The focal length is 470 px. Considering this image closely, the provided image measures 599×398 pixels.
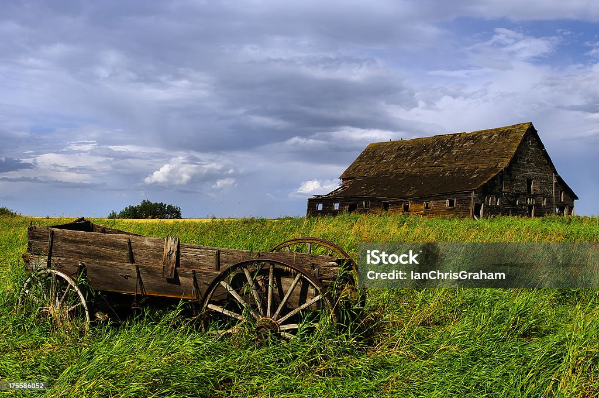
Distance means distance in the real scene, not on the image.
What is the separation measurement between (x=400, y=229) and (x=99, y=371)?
30.1 feet

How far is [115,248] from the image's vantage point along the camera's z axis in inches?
247

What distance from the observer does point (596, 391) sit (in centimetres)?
475

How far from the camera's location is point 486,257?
9.48 meters

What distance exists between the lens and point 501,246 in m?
10.0

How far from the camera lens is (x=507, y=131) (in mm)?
33000

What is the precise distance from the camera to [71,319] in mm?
6180

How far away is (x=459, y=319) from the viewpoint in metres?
6.42

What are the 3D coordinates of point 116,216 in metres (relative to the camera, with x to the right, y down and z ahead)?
(-15.10, 1.47, 38.66)

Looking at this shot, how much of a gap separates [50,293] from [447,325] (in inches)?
211

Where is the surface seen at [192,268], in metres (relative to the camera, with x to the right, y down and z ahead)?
(-1.36, 0.89, 5.95)

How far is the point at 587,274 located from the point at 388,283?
4.40 meters

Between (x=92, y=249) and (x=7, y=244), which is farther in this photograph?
(x=7, y=244)

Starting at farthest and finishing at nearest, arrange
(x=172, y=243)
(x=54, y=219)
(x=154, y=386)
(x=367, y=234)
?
(x=54, y=219) > (x=367, y=234) > (x=172, y=243) > (x=154, y=386)

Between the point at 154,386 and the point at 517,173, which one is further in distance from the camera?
the point at 517,173

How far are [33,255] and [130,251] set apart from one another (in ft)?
5.05

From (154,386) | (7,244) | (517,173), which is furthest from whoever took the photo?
(517,173)

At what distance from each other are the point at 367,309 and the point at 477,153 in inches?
1121

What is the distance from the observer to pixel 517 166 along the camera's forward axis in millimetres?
31000

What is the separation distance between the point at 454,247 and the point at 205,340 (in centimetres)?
617

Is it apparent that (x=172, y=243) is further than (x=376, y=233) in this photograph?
No

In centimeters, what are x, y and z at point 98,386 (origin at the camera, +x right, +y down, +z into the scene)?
(-182, 170, 424)

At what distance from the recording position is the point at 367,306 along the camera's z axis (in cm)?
663
